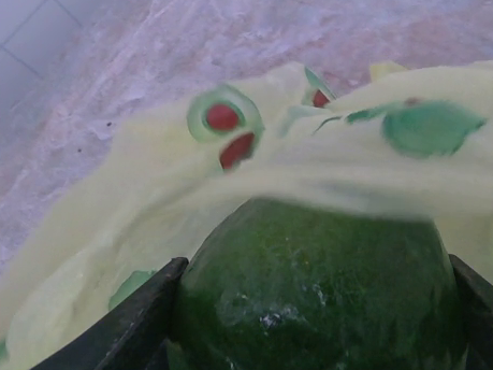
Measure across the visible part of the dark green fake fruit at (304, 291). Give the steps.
Real size ≈ 5.2 cm
Edges: (178, 291), (455, 291)
Apparent size = 455 - 178 = 277 px
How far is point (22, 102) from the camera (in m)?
0.456
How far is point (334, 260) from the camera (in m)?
0.072
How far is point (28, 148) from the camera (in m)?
0.414
